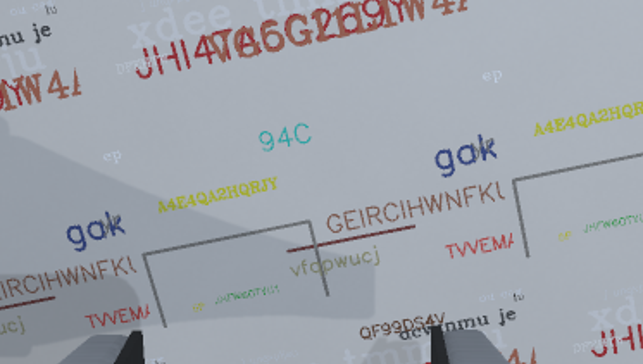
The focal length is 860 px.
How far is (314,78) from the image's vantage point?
13.1cm

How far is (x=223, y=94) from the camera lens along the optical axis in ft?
0.436

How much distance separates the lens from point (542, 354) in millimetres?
142

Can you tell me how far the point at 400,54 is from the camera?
129 mm

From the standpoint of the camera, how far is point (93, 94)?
0.442ft

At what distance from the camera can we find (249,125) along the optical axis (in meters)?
0.134

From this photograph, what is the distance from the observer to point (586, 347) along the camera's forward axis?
0.141 metres
